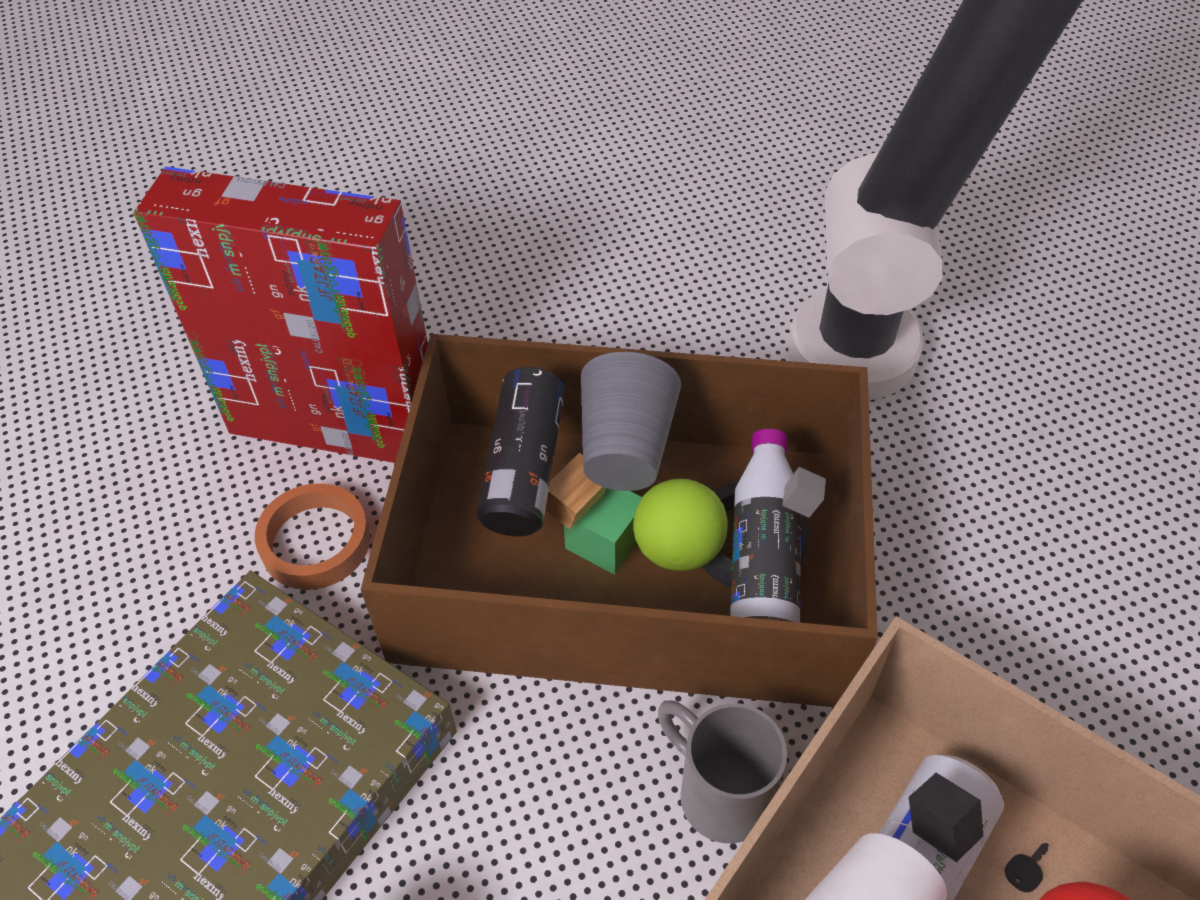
1. Please compute the straight-line distance between point (x=455, y=31) and point (x=439, y=325). Report lengths in cm. Return JSON.
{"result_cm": 52.6}
2. What's the distance to the block near (x=946, y=816) from the camera position? Report lengths in cm. Return JSON.
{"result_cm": 75.2}
3. Give me the depth of the can near (x=521, y=452). Report lengths in cm. Return JSON.
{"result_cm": 90.6}
4. How far does the key near (x=1026, y=870) lie from the point of view of this shot? Report lengths in cm. Return JSON.
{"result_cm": 83.4}
5. Quick sanity check: point (x=439, y=325) more than 300 cm out from the camera? Return JSON.
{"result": false}
6. If I drew a straight line from the key near (x=1026, y=870) to the block near (x=946, y=816), how long would it be? Report lengths in cm. Return JSON.
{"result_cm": 13.4}
7. What margin of depth does point (x=214, y=509) have over point (x=824, y=797)? Report lengths in cm. Return JSON.
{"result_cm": 17.0}
